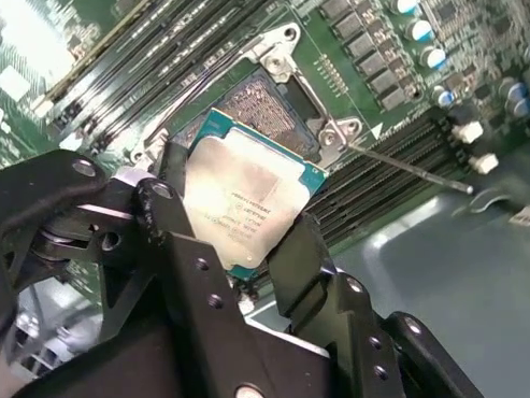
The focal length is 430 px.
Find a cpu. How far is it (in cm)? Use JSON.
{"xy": [243, 194], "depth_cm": 14.2}
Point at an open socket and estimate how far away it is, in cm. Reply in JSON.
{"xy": [273, 99], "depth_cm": 20.5}
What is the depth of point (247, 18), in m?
0.189
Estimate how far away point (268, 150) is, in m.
0.137
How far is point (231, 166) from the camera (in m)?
0.137
